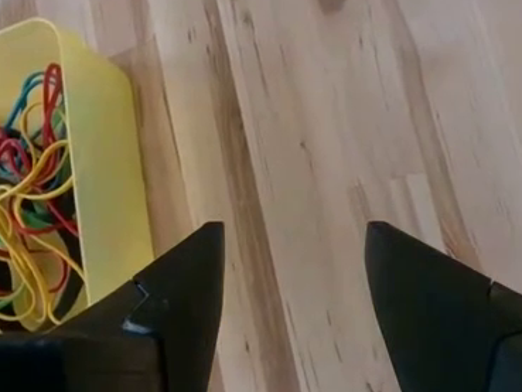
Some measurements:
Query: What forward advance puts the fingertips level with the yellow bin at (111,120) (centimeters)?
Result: 15.0cm
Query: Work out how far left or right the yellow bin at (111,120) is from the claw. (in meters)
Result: left 0.095m
